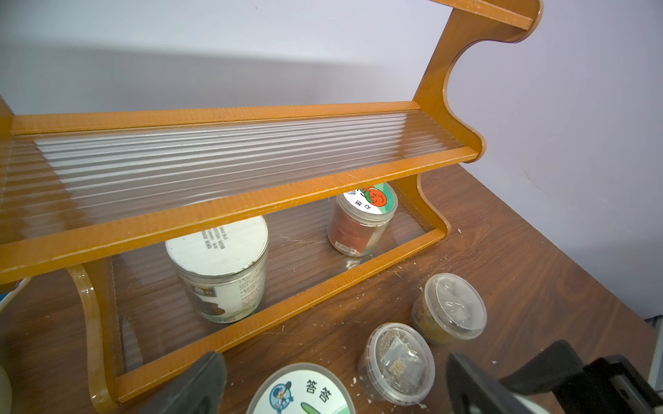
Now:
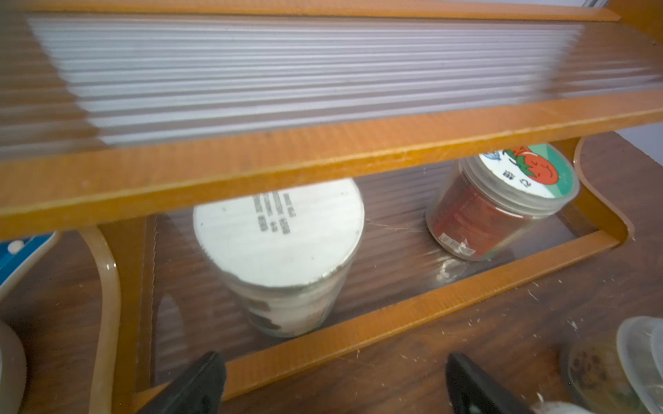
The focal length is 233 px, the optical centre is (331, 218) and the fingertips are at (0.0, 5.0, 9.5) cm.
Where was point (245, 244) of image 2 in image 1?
[198, 256]
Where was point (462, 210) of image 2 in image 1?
[341, 225]
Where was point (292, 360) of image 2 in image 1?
[234, 335]
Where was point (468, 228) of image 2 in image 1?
[347, 236]
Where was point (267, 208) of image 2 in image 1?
[210, 236]
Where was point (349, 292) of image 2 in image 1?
[275, 288]
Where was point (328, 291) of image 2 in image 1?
[251, 279]
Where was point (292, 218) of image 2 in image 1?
[225, 240]
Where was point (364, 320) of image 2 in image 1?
[284, 303]
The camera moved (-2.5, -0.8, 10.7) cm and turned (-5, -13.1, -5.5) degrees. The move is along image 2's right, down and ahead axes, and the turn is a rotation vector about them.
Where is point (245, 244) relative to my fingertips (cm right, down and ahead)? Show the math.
In image 1: (198, 256)
Lens distortion: small, but non-square pixels can throw off triangulation
Estimated depth ~ 10.3 cm
Right of the camera = (x - centre x) * depth / focal length = (245 - 331) * 10.3 / 233 = -3.8 cm
Down from the camera = (y - centre y) * depth / focal length = (244 - 218) * 10.3 / 233 = 1.1 cm
Offset = (right, down, depth) - fingertips = (-3.8, 1.1, 10.3) - (0.0, 5.0, 9.5) = (-3.8, -3.9, 0.8) cm
Between the fingers? no
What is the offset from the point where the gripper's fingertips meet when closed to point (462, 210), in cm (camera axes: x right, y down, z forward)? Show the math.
In image 1: (341, 225)
Lens distortion: small
Without the rotation = (341, 225) rotated by (5, 13.1, 5.5) degrees = (396, 208)
Disparity in x = 396 - 462 = -66 px
Pixels from centre = 396 - 331 = 65 px
Depth = (focal length * move right - pixels from centre * move ahead) / disparity = (233 * (-2.5) - 65 * 10.7) / (-66) = (-582.5 - 695.5) / (-66) = -1278 / (-66) = 19.4 cm
Right of the camera = (x - centre x) * depth / focal length = (462 - 331) * 19.4 / 233 = 10.9 cm
Down from the camera = (y - centre y) * depth / focal length = (210 - 218) * 19.4 / 233 = -0.7 cm
Offset = (right, down, depth) - fingertips = (10.9, -0.7, 19.4) - (0.0, 5.0, 9.5) = (10.9, -5.7, 9.9) cm
Between the fingers? no
